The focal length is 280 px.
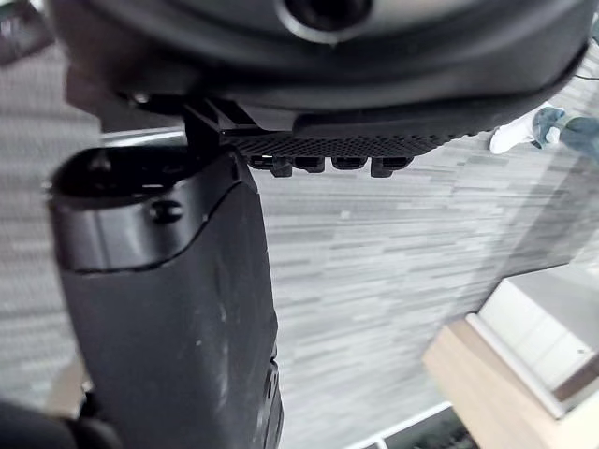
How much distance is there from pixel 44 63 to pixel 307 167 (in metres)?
0.636

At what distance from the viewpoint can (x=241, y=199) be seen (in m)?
0.067

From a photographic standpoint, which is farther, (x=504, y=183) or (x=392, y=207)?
(x=504, y=183)

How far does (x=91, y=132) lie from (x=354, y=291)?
104.2 centimetres

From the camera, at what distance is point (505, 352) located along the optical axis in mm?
1721

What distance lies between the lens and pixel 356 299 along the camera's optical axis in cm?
128.3

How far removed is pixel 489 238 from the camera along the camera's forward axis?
1.496 meters

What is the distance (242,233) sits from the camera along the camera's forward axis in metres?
0.064

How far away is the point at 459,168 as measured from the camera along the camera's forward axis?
3.507ft

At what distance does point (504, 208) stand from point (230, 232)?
166.8 cm

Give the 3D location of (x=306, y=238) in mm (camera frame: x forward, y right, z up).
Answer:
(937, 3, -28)

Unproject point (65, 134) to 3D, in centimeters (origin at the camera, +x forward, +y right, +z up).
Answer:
(53.5, -46.3, 18.5)

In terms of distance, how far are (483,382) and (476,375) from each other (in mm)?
43

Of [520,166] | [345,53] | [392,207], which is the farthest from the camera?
[520,166]

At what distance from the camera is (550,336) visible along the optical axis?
156.4 centimetres

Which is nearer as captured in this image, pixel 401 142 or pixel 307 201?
pixel 401 142

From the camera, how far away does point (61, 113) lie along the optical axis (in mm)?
516

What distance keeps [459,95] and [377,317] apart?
153.2cm

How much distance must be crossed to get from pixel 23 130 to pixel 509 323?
229.4 cm

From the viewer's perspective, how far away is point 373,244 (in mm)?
1110

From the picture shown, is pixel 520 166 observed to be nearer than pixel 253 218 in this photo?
No

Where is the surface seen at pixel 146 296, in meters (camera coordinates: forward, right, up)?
(0.041, -0.023, -0.010)

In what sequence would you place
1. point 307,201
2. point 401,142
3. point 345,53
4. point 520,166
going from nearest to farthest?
point 345,53, point 401,142, point 307,201, point 520,166
